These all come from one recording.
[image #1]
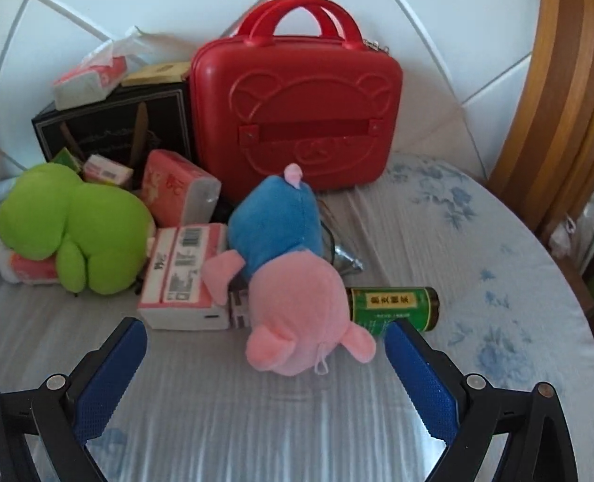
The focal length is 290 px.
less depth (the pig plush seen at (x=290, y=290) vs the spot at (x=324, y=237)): pig plush seen at (x=290, y=290)
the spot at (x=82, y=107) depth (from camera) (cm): 30.4
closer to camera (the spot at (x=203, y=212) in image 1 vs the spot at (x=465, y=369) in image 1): spot at (x=465, y=369) in image 1
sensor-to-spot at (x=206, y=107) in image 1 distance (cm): 30.8
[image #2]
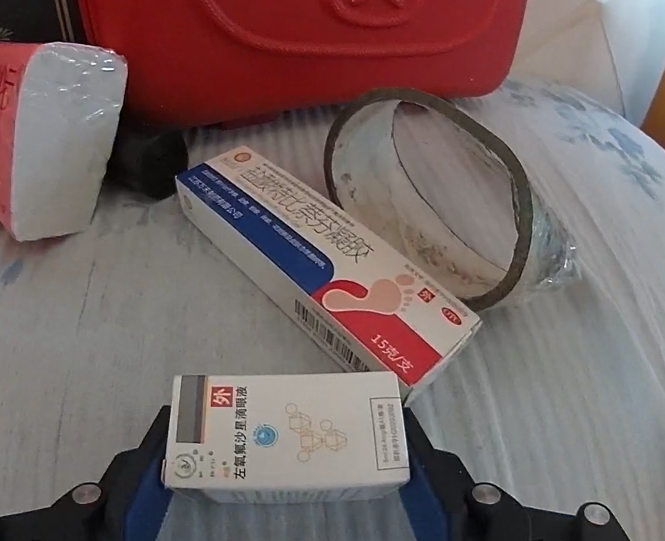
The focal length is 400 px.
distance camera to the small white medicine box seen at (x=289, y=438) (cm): 8.9
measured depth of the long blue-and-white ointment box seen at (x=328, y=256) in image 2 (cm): 13.8
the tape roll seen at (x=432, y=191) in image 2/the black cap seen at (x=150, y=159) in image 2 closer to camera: black cap
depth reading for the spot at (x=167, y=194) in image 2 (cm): 18.3
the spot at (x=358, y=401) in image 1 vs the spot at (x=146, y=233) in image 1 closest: spot at (x=358, y=401) in image 1
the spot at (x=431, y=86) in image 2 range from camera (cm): 24.9
